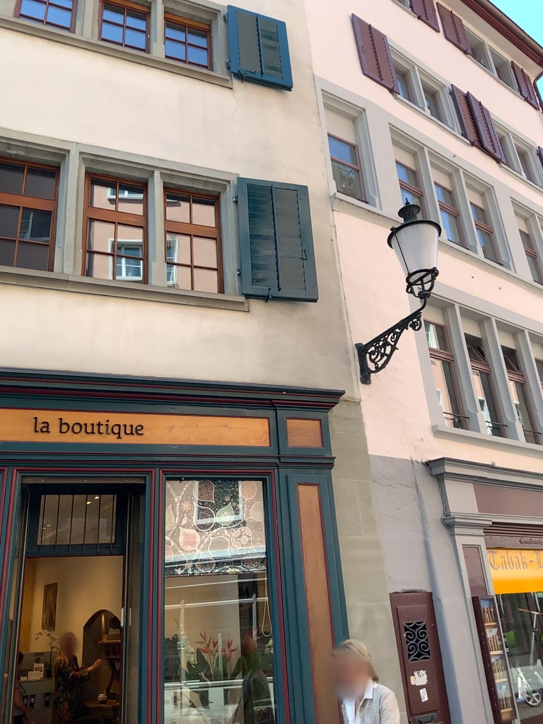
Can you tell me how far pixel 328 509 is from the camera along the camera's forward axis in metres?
4.97

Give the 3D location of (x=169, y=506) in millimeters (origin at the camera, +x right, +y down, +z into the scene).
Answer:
(-792, 1126, 4660)

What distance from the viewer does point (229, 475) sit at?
4.90 m

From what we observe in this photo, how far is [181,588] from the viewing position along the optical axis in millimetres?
4617

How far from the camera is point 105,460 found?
4.54 metres

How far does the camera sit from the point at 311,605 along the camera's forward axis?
4641 mm

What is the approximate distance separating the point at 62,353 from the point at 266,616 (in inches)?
102

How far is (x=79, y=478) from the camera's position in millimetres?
4484

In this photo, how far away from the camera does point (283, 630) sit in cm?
453

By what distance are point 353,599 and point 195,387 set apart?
2.14m

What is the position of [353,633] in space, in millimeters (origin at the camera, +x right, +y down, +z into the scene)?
(642, 2169, 4801)

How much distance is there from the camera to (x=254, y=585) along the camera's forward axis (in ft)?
15.7

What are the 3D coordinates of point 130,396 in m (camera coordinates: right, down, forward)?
(-1.12, 0.28, 4.75)

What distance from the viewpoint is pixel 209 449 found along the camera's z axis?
485 cm
